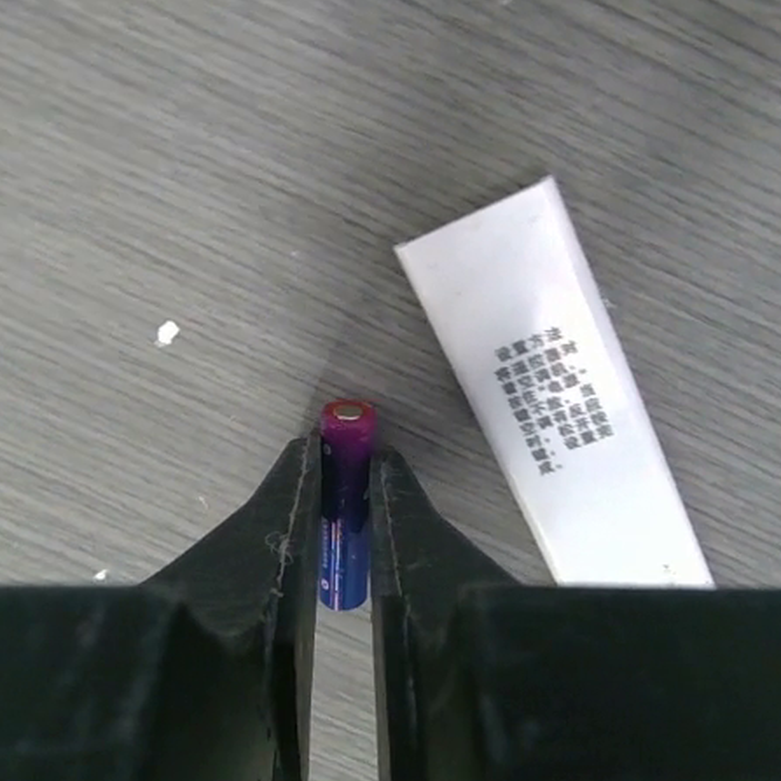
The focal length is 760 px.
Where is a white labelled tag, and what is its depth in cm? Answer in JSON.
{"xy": [497, 268], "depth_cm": 13.0}
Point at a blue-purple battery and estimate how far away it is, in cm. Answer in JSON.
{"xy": [348, 416], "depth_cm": 14.0}
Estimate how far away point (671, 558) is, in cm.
15.0
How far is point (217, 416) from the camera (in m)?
0.152
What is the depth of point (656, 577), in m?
0.153
